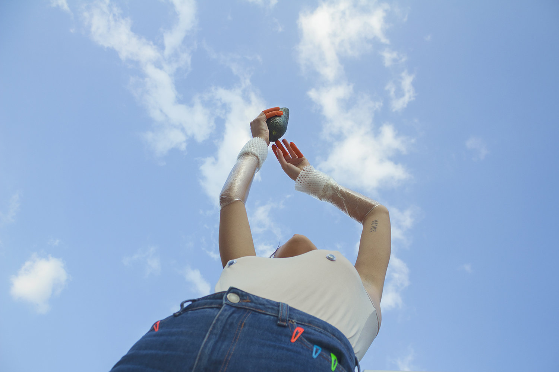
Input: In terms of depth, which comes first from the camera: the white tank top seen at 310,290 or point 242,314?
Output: point 242,314
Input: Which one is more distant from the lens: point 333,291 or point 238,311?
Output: point 333,291
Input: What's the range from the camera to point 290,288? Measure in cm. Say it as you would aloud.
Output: seventy-eight centimetres
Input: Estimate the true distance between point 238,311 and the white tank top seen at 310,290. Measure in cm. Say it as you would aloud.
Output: eighteen centimetres
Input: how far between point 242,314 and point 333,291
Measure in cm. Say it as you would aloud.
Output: twenty-two centimetres
